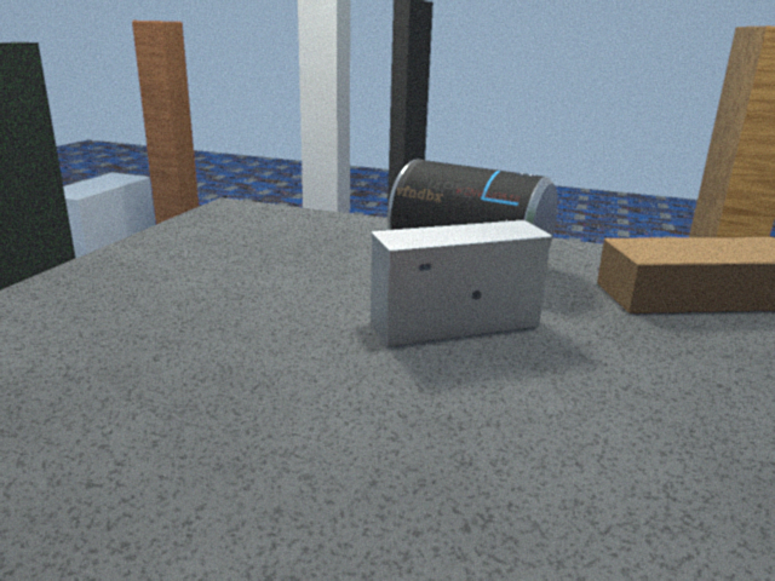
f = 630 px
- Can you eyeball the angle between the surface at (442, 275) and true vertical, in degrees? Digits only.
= 0
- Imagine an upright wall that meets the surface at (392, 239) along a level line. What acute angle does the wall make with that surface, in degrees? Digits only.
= 90
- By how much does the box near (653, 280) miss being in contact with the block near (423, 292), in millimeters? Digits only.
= 67
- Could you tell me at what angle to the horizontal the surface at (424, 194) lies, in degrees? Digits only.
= 57
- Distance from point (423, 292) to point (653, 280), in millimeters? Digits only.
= 158
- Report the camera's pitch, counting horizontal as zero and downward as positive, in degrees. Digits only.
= 23
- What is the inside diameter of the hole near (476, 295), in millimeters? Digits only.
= 6
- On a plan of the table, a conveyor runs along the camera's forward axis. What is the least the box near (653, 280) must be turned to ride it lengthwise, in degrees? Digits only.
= 84
